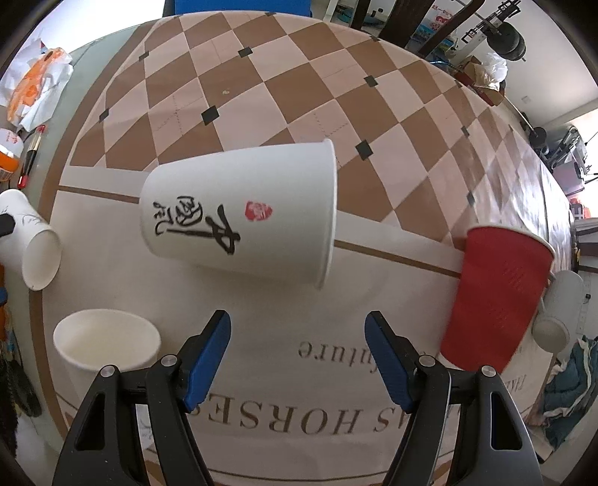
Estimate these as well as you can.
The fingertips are 1.8 cm off the tabletop.
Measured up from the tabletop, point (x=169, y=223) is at 5.4 cm.
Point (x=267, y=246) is 5.9 cm above the tabletop.
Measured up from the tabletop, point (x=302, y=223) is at 6.7 cm.
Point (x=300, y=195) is 6.9 cm above the tabletop.
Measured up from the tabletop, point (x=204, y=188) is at 6.0 cm.
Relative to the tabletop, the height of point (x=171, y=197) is 5.6 cm.
